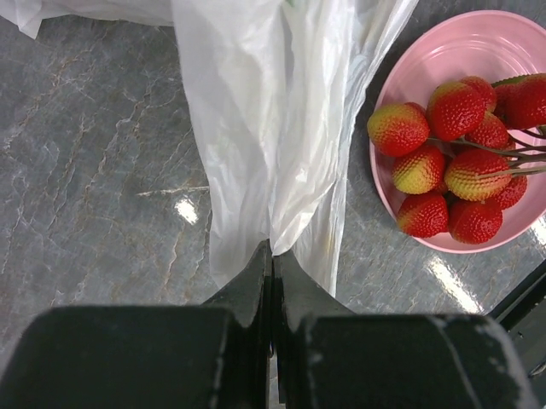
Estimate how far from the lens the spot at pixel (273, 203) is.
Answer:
14.3 centimeters
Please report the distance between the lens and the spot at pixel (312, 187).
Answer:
14.4 centimeters
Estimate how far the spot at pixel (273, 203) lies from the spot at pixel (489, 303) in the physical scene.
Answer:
32.2 centimeters
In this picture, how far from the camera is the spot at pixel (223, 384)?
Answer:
3.5 centimeters
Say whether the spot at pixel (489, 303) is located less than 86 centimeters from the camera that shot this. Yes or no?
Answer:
yes
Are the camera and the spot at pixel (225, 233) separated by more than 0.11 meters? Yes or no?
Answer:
yes
